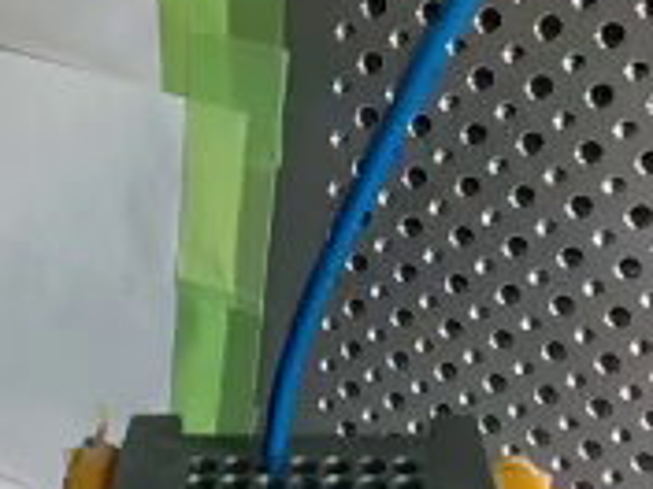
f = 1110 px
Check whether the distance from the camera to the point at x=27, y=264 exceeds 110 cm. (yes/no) no
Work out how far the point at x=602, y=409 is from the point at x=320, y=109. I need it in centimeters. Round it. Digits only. 16
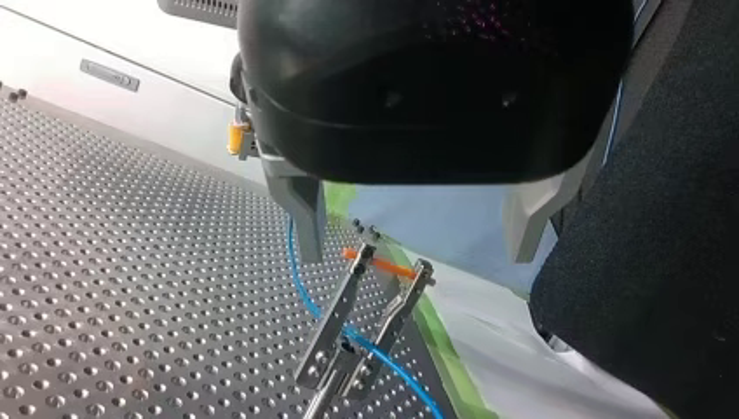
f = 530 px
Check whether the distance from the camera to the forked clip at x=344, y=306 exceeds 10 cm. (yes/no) yes
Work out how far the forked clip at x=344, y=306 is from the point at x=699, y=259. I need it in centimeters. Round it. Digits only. 72
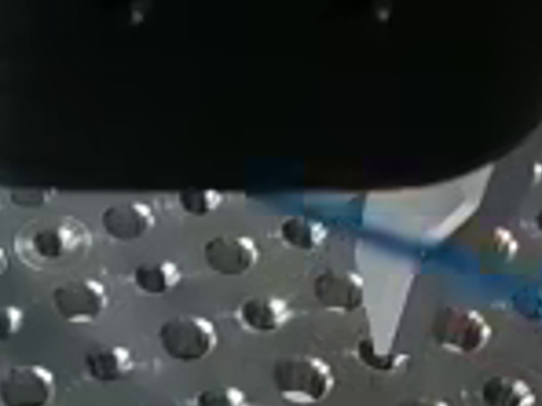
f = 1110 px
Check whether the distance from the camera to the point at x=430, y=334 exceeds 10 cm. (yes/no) yes
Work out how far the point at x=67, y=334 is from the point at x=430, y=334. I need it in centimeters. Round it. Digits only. 6
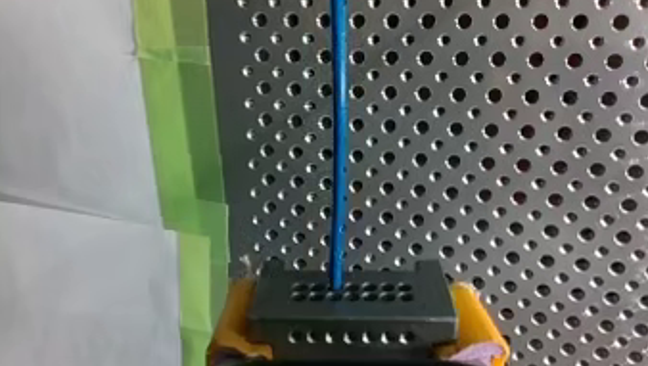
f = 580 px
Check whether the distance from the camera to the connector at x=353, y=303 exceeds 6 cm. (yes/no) yes
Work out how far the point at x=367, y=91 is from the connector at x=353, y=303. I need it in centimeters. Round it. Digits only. 25
